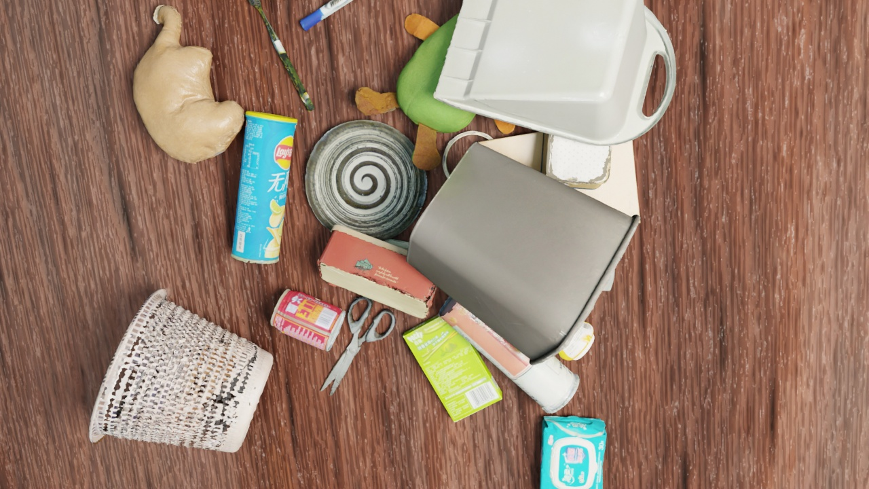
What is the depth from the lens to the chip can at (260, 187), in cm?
89.9
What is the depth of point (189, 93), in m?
0.84
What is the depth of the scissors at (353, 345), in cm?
95.7
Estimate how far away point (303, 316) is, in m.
0.90
